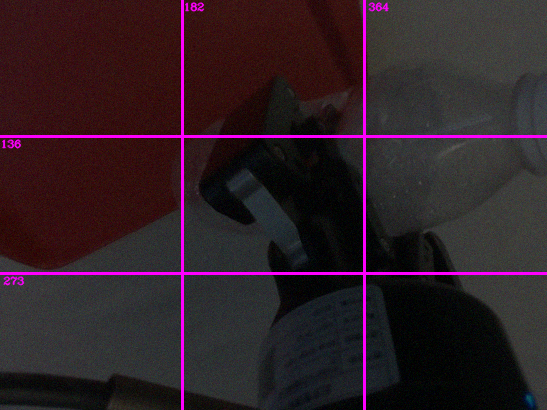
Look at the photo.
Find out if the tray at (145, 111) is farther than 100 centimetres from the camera no
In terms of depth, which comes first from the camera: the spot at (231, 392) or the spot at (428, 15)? the spot at (428, 15)
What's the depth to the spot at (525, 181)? 48.4 centimetres
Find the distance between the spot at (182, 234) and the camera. 50.2 centimetres
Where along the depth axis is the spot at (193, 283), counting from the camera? 53.5 centimetres
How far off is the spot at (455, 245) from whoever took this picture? 52.2 centimetres
